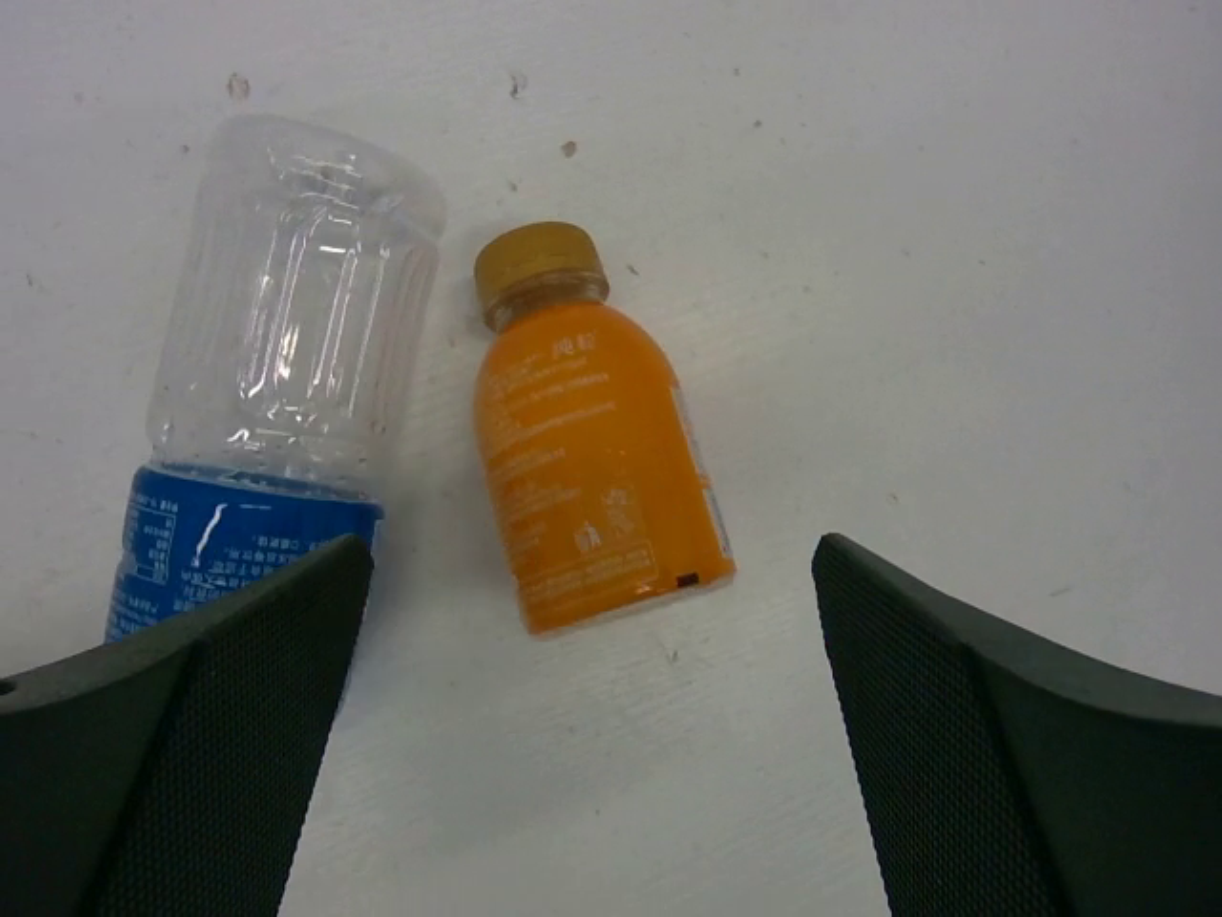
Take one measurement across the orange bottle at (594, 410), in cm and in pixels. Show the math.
True size ≈ 5.8 cm
Edge pixels: (480, 445), (678, 386)
Size in the image = √((678 − 480)² + (445 − 386)²) = 207 px
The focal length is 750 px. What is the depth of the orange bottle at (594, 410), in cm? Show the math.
Depth = focal length × true size / size in the image = 750 × 5.8 / 207 = 21.0 cm
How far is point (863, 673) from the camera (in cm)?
12.0
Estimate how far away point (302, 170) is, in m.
0.192
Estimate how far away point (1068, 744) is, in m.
0.069
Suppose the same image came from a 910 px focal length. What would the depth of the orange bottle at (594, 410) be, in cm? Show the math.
Depth = focal length × true size / size in the image = 910 × 5.8 / 207 = 25.5 cm
